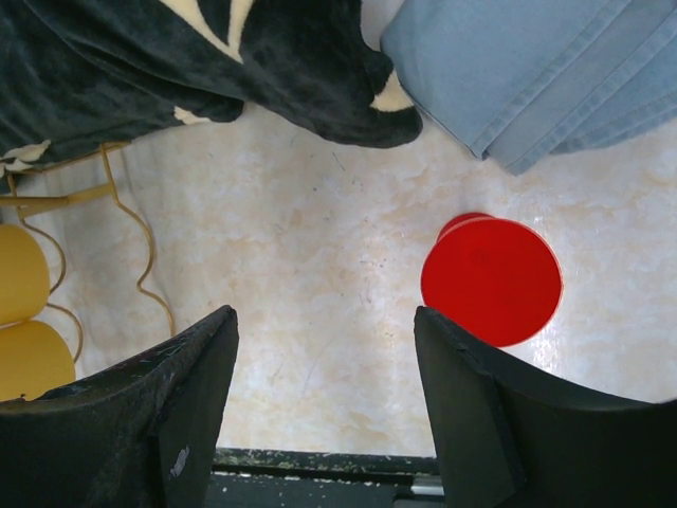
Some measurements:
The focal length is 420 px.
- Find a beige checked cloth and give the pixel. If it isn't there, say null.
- null
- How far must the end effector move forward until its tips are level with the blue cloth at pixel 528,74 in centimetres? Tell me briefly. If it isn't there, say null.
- 26.0 centimeters ahead.
